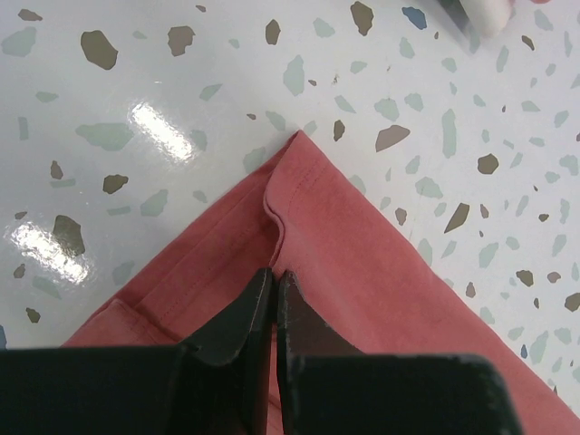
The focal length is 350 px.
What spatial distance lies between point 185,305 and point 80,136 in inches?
3.88

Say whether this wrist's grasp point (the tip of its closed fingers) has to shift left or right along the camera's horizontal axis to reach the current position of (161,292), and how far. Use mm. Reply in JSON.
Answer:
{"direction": "left", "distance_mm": 61}

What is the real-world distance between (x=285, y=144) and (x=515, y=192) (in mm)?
176

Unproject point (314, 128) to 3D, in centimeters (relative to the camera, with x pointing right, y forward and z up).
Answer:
(1.1, 20.5, 5.4)

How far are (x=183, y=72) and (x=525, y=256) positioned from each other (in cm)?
26.3

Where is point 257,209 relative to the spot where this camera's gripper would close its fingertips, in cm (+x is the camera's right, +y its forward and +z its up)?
(-1.3, 4.5, 3.0)

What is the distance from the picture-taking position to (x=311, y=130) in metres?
0.205

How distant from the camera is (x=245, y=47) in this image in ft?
0.628

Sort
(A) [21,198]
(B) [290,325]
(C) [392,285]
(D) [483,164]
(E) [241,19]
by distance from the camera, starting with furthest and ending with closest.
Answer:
(D) [483,164] → (C) [392,285] → (E) [241,19] → (A) [21,198] → (B) [290,325]

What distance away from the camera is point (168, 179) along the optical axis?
0.182 metres

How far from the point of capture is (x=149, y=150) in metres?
0.179

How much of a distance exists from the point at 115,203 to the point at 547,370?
32.7 centimetres

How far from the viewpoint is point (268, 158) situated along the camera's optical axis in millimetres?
198

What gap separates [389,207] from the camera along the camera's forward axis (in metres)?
0.223

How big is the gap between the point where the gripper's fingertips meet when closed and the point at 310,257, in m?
0.052

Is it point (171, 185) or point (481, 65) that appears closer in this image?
point (171, 185)

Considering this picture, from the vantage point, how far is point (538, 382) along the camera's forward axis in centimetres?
26.2

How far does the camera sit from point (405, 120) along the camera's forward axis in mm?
224

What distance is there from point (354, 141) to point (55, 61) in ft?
0.522

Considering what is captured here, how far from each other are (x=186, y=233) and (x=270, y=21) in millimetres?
126

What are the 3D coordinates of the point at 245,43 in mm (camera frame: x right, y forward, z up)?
(-28, 191, 96)

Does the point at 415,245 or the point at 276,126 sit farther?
the point at 415,245

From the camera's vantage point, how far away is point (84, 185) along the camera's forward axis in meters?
0.170

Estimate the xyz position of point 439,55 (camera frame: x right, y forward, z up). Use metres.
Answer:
(0.095, 0.230, 0.108)

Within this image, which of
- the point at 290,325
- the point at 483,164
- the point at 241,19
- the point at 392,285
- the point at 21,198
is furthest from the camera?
the point at 483,164

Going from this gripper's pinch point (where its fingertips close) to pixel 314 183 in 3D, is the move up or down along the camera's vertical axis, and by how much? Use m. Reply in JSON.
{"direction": "up", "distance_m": 0.046}
